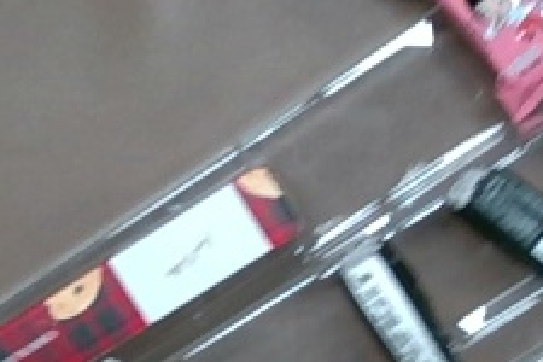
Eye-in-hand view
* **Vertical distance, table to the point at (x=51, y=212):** 0 millimeters
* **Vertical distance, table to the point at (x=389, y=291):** 142 millimeters
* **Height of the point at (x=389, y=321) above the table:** 141 millimeters
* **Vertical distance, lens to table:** 581 millimeters
